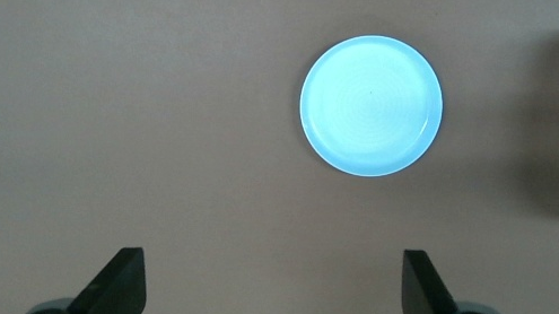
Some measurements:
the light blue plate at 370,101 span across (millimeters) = 186
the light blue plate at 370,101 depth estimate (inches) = 23.2
